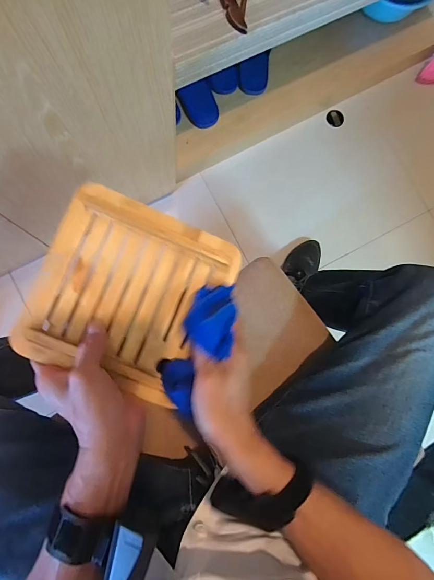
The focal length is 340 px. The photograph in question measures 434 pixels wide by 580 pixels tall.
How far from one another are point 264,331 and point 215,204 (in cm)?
59.6

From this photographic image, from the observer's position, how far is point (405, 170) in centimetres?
111.4

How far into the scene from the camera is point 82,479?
29.3 cm

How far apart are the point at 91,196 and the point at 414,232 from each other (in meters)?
0.996

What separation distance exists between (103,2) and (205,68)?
0.269 metres

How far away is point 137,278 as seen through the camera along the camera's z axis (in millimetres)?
354

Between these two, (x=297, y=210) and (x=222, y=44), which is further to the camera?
(x=297, y=210)

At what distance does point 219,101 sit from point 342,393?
0.835 meters

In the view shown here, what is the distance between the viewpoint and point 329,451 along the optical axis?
0.404 meters

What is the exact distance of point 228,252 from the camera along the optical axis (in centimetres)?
36.8

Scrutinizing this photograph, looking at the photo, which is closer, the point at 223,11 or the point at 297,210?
the point at 223,11

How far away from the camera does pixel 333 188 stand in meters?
1.065

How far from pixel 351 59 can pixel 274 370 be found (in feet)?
3.450

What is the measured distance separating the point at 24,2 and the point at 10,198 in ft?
1.121

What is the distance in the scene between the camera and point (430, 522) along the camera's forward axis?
39.95 inches

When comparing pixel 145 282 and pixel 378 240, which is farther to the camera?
pixel 378 240

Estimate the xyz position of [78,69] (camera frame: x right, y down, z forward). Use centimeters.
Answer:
(-17.4, -27.6, 42.2)

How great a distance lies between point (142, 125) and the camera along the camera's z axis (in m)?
0.599

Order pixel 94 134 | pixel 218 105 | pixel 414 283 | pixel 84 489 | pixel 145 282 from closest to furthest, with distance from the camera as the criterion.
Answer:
pixel 84 489, pixel 145 282, pixel 414 283, pixel 94 134, pixel 218 105

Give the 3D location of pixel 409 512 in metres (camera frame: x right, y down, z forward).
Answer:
(0.562, 0.647, 0.981)

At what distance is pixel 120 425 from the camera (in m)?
0.304

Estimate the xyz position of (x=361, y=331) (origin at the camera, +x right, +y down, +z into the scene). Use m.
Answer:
(0.204, 0.058, 0.473)

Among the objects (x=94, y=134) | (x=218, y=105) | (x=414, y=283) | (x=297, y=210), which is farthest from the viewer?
(x=297, y=210)
